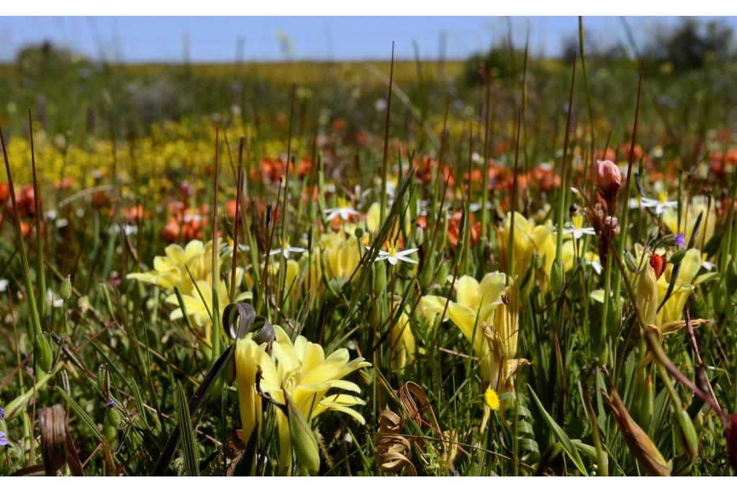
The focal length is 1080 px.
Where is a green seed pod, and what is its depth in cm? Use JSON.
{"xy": [302, 438], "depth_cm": 53.3}
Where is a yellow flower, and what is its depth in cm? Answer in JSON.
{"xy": [311, 383], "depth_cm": 57.2}
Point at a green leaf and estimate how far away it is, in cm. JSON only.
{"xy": [186, 432], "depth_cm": 55.1}
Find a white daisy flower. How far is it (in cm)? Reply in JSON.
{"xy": [396, 254], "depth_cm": 67.8}
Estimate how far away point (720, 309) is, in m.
0.74
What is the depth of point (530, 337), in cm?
74.2
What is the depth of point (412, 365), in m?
0.70
